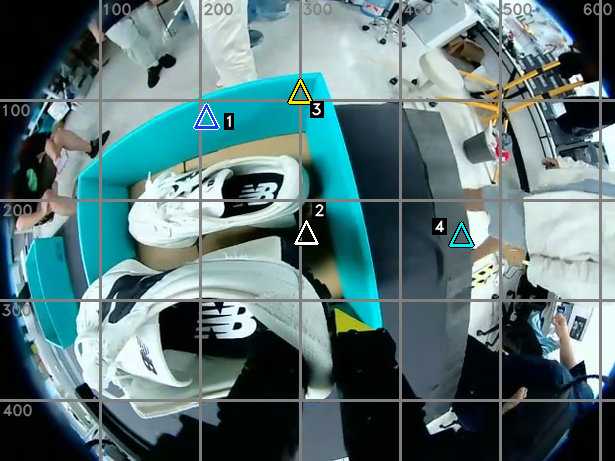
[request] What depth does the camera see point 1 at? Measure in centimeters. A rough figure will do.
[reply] 17 centimetres
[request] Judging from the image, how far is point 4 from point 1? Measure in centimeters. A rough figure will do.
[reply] 50 centimetres
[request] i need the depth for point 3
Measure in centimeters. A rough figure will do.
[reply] 18 centimetres
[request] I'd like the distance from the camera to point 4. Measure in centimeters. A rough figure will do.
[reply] 37 centimetres
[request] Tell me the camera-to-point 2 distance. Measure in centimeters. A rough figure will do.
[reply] 30 centimetres
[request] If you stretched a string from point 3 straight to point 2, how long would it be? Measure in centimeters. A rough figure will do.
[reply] 20 centimetres
